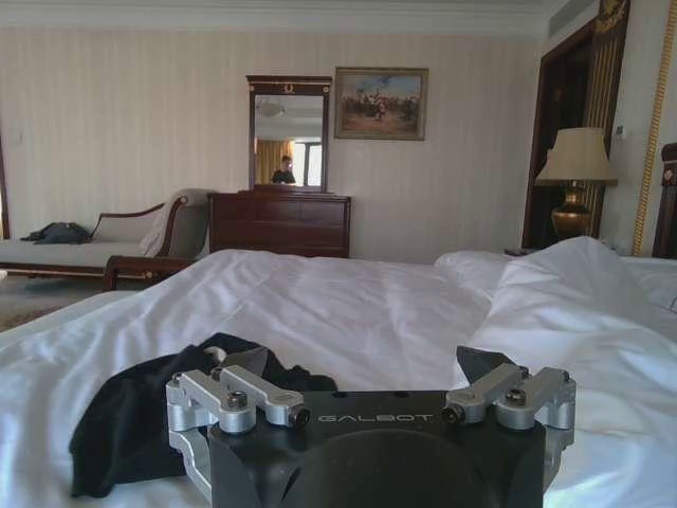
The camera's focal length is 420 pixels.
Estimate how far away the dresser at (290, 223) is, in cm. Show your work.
Actual span ≈ 114.5 cm
Edge pixels: (209, 219), (349, 226)
Apparent span = sqrt((349 - 209)^2 + (226 - 219)^2) = 140 px
Depth = focal length * actual span / apparent span = 420 * 114.5 / 140 = 343.5 cm
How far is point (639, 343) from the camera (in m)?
0.336
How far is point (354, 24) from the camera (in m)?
3.585
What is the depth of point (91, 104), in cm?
378.8
